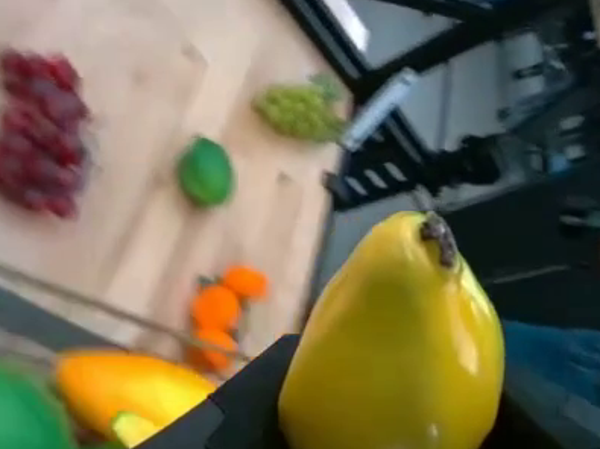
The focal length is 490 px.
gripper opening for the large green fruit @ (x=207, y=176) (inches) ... 2.2
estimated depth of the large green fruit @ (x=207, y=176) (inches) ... 18.3
